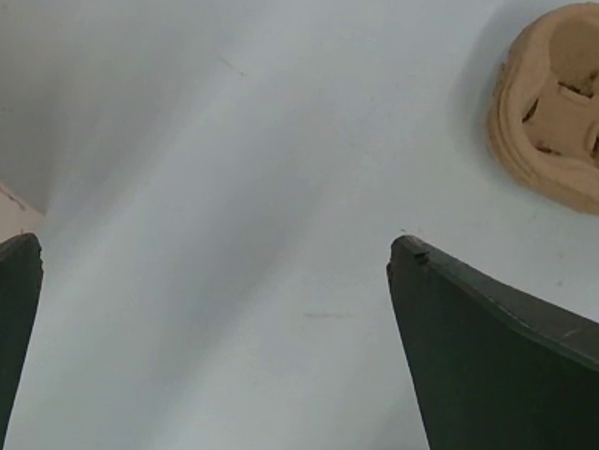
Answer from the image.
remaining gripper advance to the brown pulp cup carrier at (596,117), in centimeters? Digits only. 17.1
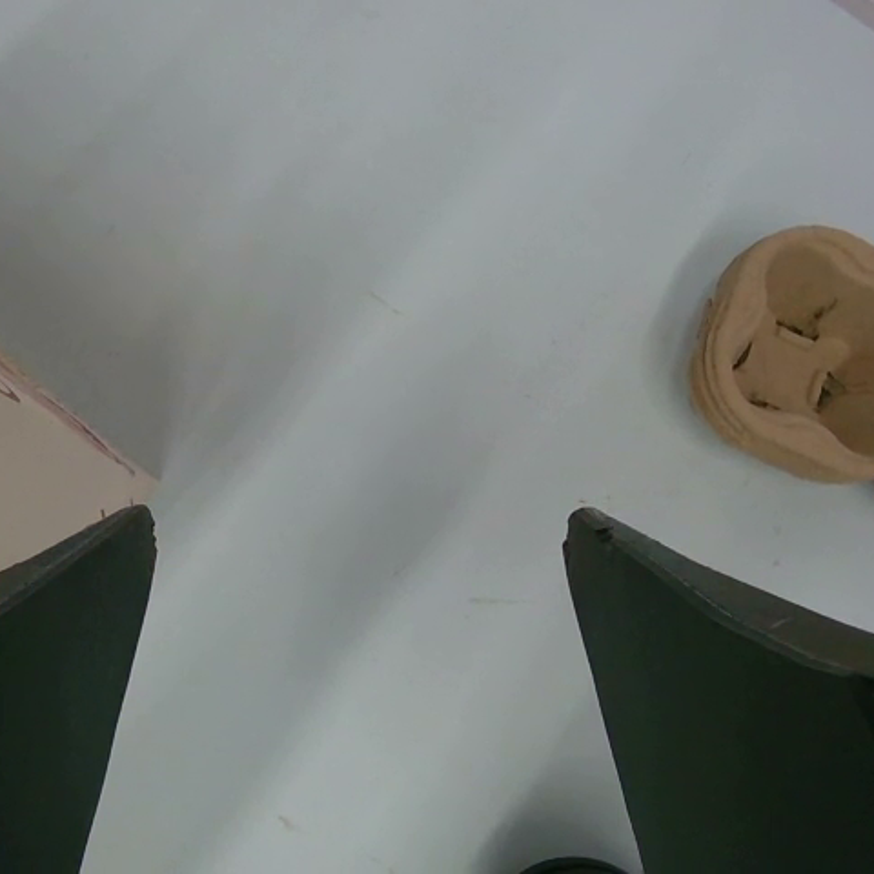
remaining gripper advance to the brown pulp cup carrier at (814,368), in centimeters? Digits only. 16.6
